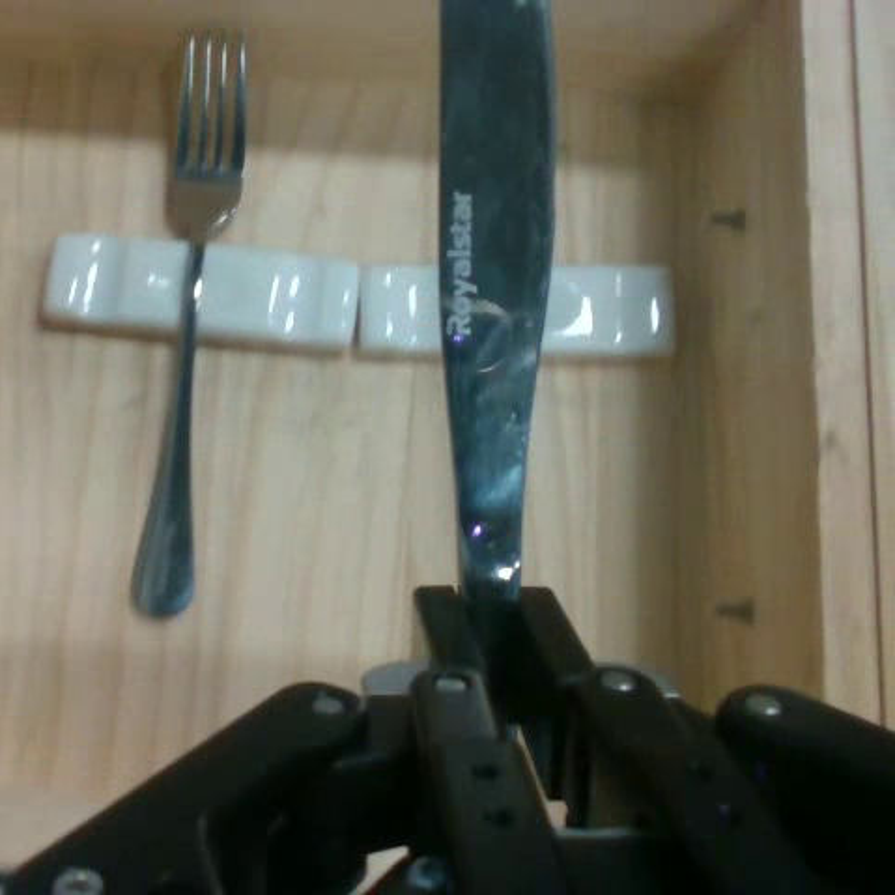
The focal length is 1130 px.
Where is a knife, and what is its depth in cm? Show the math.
Position in the image: (497, 53)
Endpoints: (443, 339), (540, 339)
Apparent size = 540 − 443 = 97 px
Actual size ≈ 1.5 cm
Distance from the camera = focal length × actual size ÷ apparent size = 1130 × 1.5 ÷ 97 = 17.5 cm
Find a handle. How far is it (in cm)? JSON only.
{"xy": [161, 578], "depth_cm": 40.0}
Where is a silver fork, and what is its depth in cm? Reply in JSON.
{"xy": [212, 109], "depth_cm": 42.9}
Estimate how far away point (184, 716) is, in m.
0.389
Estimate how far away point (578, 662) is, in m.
0.148
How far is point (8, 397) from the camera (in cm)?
41.7
